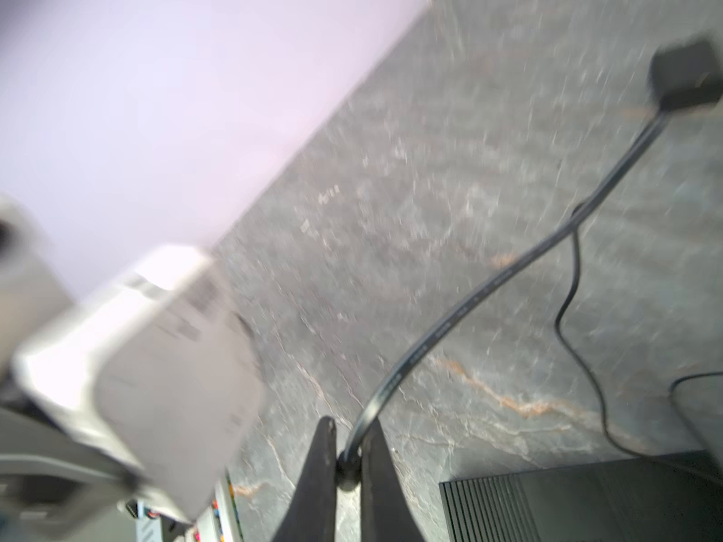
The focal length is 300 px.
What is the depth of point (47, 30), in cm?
37.5
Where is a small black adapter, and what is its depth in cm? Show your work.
Location: (688, 80)
Opposite edges: (678, 46), (696, 106)
Size in pixels = √((696 − 678)² + (106 − 46)²) = 63 px
Real size ≈ 5.1 cm
Depth = focal length × real size ÷ size in pixels = 300 × 5.1 ÷ 63 = 24.3 cm
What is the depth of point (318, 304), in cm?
36.6
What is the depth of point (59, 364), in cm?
9.3
